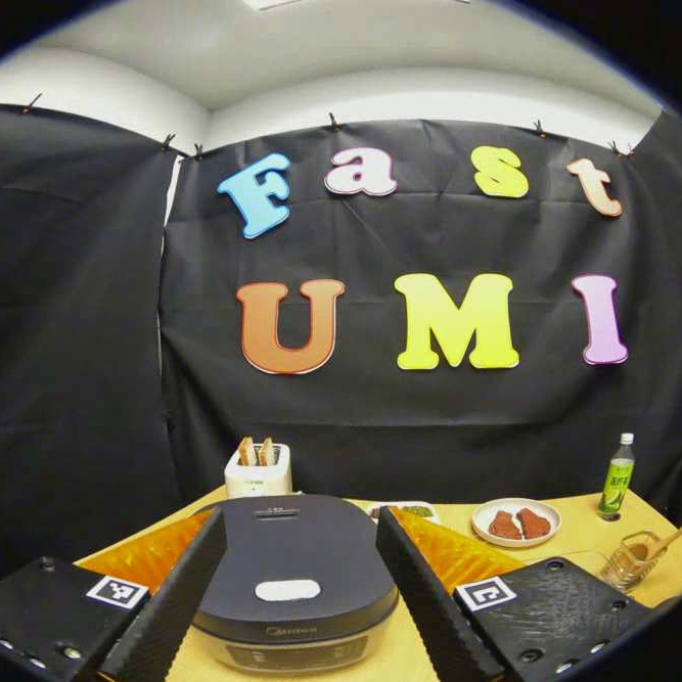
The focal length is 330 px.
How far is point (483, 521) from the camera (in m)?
0.54
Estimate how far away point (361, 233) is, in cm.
87.7
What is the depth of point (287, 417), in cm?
89.6
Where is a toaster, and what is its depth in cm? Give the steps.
Position in the image: (259, 470)
Opposite edges: (224, 473), (290, 468)
Span in pixels = √((290 − 224)² + (473 − 468)²) = 66 px
Real span ≈ 12.0 cm
Depth = focal length × real span / span in pixels = 330 × 12.0 / 66 = 60.0 cm
